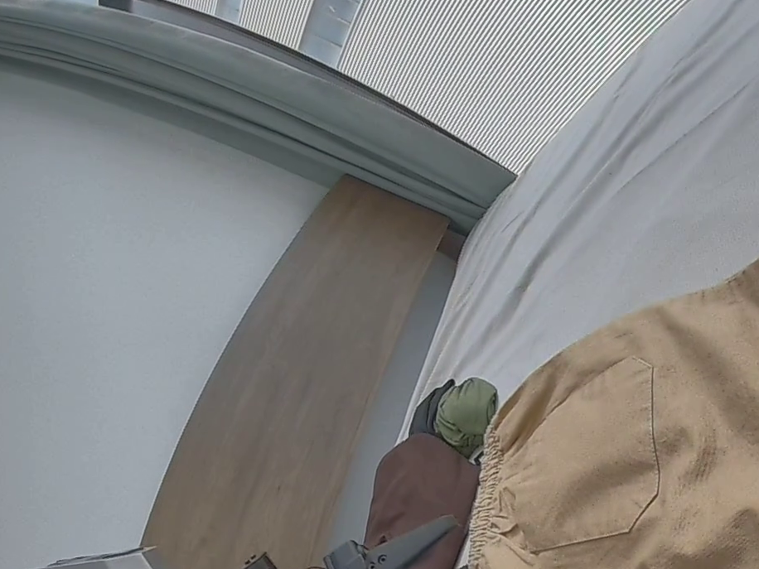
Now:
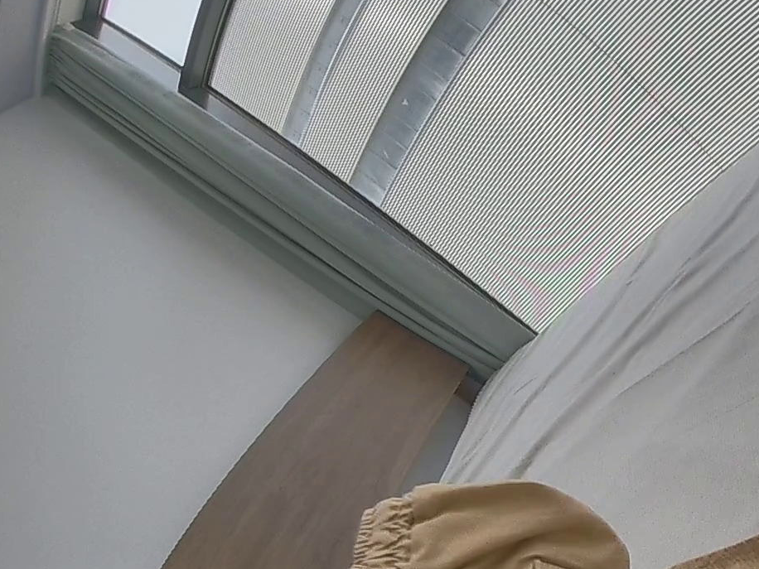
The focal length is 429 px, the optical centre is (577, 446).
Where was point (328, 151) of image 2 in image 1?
[268, 29]
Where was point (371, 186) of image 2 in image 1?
[321, 52]
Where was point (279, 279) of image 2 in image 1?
[236, 162]
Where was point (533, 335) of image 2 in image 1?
[514, 176]
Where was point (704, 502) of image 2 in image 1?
[729, 253]
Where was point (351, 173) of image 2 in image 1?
[297, 44]
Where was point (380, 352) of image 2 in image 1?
[354, 216]
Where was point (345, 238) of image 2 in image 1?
[300, 102]
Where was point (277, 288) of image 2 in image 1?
[236, 172]
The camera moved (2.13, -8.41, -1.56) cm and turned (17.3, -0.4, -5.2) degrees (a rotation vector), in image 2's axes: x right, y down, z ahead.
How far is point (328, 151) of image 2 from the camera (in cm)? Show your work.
In image 1: (268, 29)
Lens distortion: too large to triangulate
Depth ≈ 113.2 cm
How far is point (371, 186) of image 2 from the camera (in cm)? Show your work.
In image 1: (321, 52)
Lens distortion: too large to triangulate
Depth ≈ 120.1 cm
